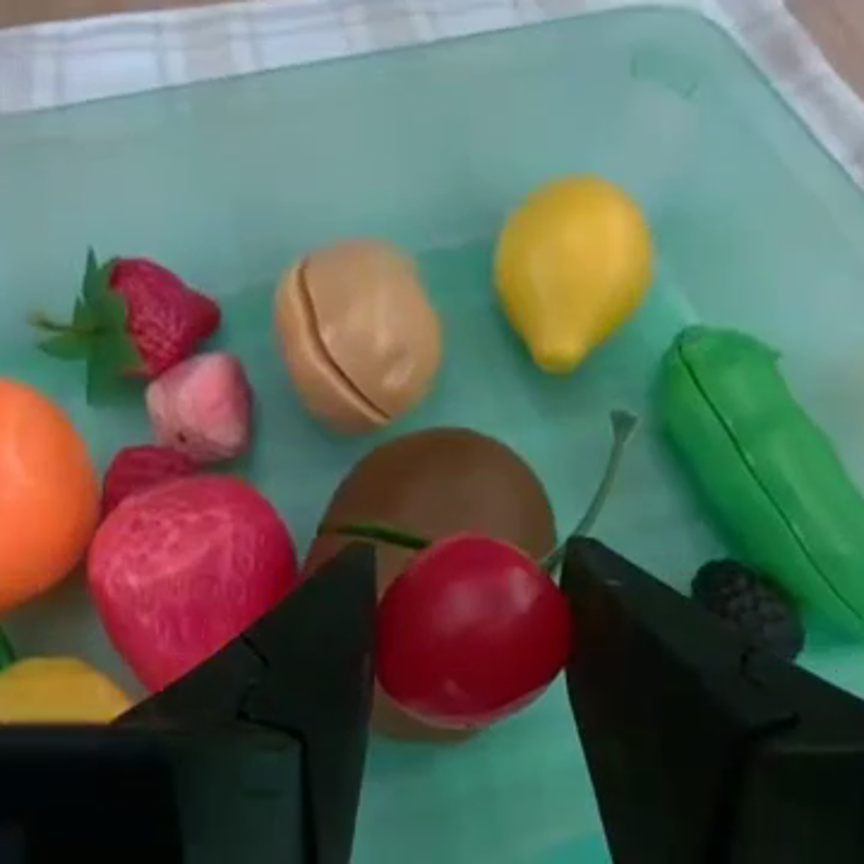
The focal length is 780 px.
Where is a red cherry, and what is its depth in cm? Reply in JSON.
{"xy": [471, 610], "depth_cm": 9.1}
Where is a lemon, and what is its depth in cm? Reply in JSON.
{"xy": [577, 248], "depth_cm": 20.2}
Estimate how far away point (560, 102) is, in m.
0.22
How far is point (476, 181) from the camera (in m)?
0.23
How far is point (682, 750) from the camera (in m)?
0.07
